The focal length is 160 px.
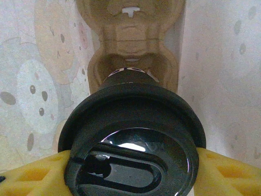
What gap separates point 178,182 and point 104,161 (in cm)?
3.9

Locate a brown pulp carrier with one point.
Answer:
(130, 49)

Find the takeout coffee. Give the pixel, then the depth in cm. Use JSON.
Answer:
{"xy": [132, 139], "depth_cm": 7.3}

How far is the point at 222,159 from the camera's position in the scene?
76 millimetres

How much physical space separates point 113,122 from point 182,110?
3.7 centimetres

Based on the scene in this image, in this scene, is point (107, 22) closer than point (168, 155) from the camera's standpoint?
No

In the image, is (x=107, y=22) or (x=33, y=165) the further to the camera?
(x=107, y=22)

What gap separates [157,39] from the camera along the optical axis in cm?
13.5

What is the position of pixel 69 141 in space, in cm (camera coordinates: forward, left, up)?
(8.9, 3.5, -2.4)

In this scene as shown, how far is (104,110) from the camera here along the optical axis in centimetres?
7.7

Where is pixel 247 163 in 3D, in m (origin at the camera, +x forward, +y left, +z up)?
(0.080, -0.059, -0.033)

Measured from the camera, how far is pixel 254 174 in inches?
2.53

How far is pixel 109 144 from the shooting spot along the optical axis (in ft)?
0.241

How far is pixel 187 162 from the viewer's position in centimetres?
7.7

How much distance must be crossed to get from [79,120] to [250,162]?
8.9 centimetres

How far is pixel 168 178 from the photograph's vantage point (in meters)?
0.081

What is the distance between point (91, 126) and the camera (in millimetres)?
73

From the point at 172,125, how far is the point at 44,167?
0.200ft
